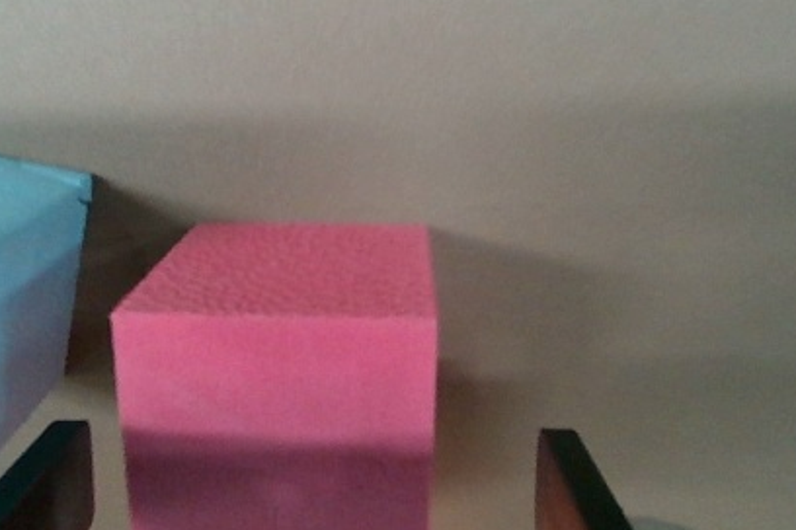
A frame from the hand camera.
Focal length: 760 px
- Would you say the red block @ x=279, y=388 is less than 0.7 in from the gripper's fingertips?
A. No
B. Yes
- A. No
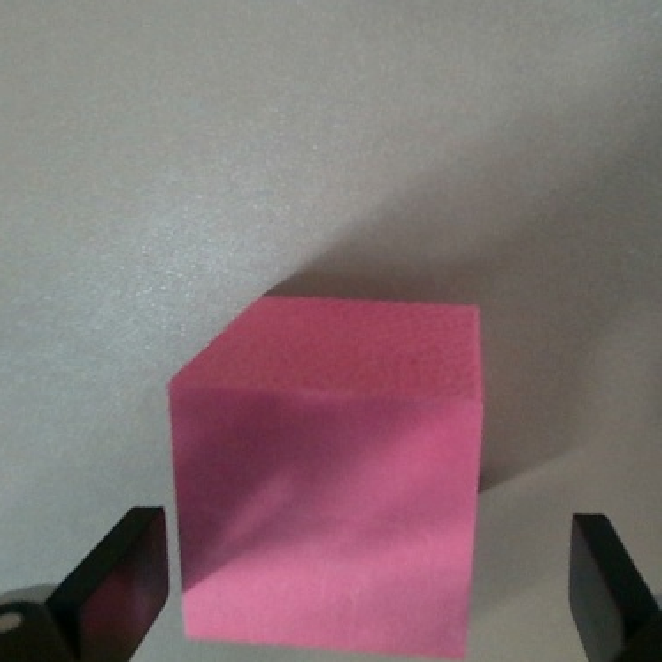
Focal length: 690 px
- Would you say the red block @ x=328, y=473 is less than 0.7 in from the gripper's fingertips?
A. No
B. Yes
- A. No
